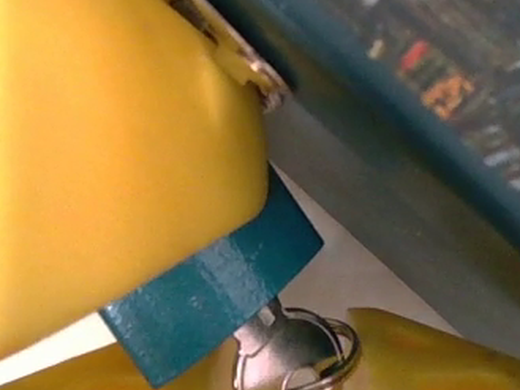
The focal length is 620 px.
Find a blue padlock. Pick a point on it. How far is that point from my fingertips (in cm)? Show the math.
Where the fingertips would meet: at (292, 339), depth ≈ 9.3 cm
Blue padlock: at (173, 319), depth ≈ 6.1 cm
Ahead = object depth - fingertip depth = 6.1 - 9.3 = -3.2 cm
Right of the fingertips ≈ -1.2 cm
Down from the fingertips ≈ -1.4 cm
Straight-line distance = √(ahead² + right² + down²) = √((-3.2)² + (-1.2)² + (-1.4)²) = 3.7 cm
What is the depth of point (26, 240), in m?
0.04
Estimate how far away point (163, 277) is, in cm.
6.1
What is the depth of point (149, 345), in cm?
6.1
